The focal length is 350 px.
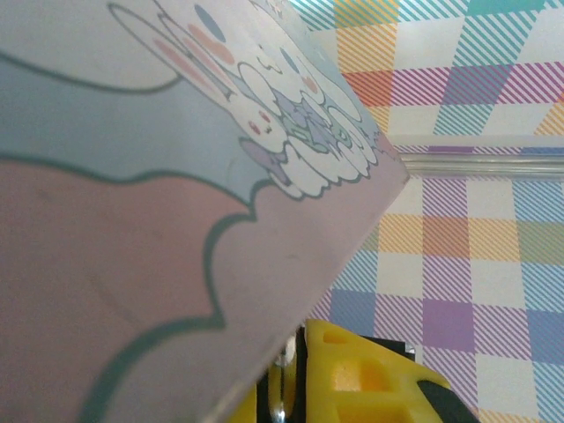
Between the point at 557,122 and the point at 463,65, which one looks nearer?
the point at 463,65

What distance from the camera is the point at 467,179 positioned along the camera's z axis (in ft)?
2.454

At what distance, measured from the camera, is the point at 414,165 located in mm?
763

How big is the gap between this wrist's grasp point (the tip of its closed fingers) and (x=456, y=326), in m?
0.661

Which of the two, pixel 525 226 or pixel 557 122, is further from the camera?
pixel 525 226

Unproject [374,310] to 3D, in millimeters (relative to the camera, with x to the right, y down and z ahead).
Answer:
(193, 193, 680)

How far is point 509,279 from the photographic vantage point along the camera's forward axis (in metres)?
0.648

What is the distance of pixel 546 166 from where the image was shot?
2.295ft

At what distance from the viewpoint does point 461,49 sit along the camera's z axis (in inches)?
20.02

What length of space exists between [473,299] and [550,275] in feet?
0.472

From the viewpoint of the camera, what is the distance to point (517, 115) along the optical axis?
615 mm

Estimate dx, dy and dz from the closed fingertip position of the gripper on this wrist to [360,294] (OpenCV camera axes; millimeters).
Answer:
(168, 131, 605)

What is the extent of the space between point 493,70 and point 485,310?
41.9 centimetres

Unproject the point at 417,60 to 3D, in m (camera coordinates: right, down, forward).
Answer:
(0.220, -0.238, 0.537)

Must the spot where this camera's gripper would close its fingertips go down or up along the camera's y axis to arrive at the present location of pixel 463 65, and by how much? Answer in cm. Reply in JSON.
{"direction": "up", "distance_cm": 26.4}

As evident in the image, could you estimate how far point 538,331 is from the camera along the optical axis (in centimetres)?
60.3

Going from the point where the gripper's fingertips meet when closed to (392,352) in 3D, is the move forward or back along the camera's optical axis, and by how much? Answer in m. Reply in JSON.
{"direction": "back", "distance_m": 0.019}

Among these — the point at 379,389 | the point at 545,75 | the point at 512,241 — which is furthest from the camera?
the point at 512,241

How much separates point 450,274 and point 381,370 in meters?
0.692

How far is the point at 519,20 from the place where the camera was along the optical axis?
457 mm

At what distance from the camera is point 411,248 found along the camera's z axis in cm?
71.4

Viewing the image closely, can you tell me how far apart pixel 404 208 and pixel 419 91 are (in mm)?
258

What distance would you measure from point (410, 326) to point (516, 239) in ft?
0.901

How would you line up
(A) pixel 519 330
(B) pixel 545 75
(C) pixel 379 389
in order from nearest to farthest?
(C) pixel 379 389, (B) pixel 545 75, (A) pixel 519 330

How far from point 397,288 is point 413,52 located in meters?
0.430

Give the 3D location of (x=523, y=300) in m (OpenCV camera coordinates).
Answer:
(0.451, 0.162, 0.628)

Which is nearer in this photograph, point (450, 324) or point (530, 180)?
point (450, 324)
